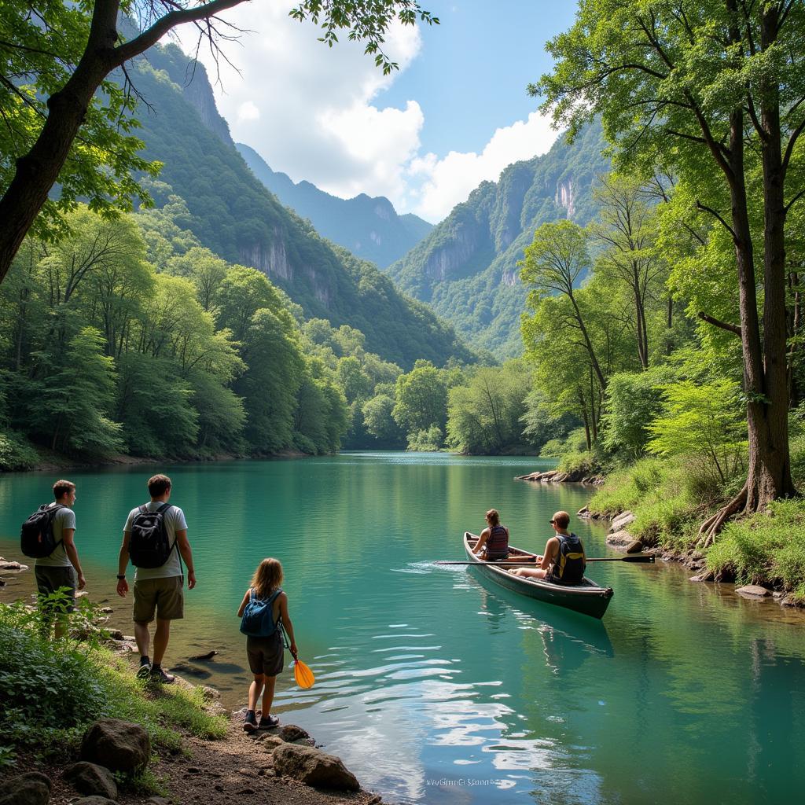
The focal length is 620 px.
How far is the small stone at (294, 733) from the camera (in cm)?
543.0
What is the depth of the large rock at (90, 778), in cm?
341.6
